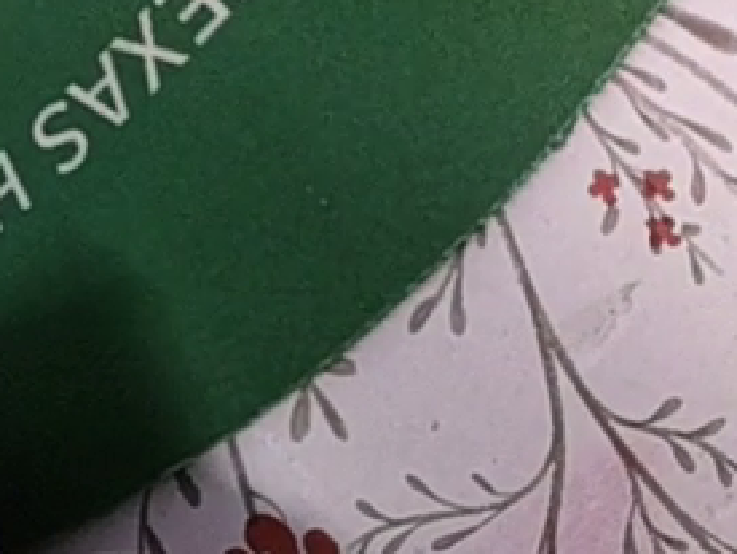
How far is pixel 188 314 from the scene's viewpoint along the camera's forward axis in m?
0.117

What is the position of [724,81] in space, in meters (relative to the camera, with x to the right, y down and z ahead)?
(0.042, -0.024, 0.102)

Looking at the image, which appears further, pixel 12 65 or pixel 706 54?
pixel 12 65

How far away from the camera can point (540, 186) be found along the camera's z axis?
108 millimetres

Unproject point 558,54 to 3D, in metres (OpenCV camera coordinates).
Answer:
(0.023, -0.026, 0.105)

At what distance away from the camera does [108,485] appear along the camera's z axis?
120mm

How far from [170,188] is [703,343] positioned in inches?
2.73

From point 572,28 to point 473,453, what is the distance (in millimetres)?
52

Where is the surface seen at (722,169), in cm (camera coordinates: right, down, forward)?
(4.1, -1.3, 10.2)

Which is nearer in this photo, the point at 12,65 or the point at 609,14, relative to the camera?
the point at 609,14

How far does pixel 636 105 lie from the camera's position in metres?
0.105

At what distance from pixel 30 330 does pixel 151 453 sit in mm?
26

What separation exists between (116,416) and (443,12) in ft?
0.223

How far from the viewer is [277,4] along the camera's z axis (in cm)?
11.4

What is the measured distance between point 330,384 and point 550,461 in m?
0.029

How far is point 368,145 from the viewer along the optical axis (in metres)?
0.111

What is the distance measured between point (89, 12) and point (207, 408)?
0.058m

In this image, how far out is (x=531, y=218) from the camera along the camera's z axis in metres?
0.108

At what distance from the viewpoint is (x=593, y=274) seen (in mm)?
106

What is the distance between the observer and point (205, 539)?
0.118 meters
